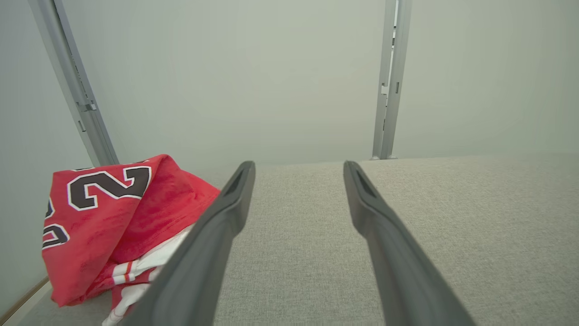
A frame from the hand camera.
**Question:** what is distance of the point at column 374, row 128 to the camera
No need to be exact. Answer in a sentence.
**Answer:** Seen from the camera, the point at column 374, row 128 lies at a depth of 30 inches.

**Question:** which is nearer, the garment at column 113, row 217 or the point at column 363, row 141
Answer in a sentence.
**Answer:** Looking at the garment at column 113, row 217 and the point at column 363, row 141, the camera sits closer to the garment at column 113, row 217.

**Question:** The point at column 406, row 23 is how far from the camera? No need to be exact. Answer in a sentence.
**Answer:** From the viewpoint of this photo, the point at column 406, row 23 is 25 inches away.

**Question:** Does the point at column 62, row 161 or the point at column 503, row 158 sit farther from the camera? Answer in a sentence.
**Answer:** Of the point at column 62, row 161 and the point at column 503, row 158, the one with the larger depth is the point at column 62, row 161.

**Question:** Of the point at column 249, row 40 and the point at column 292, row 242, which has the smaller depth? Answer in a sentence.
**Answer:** In this photo, of the point at column 249, row 40 and the point at column 292, row 242, the one closer to the camera is the point at column 292, row 242.

